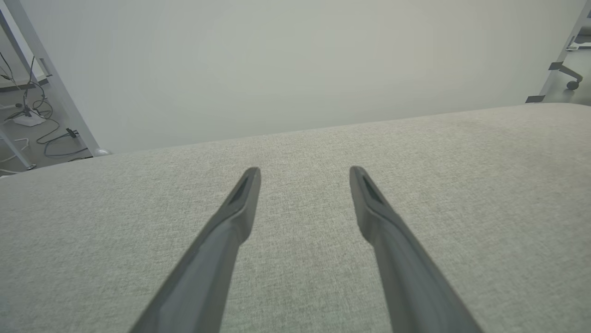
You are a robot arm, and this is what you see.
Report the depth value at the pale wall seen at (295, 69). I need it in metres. 0.483
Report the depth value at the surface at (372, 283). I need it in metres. 0.134
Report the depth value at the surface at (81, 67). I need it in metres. 0.428
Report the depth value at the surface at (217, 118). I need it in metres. 0.524
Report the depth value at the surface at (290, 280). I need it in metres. 0.137
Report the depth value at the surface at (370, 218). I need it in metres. 0.078
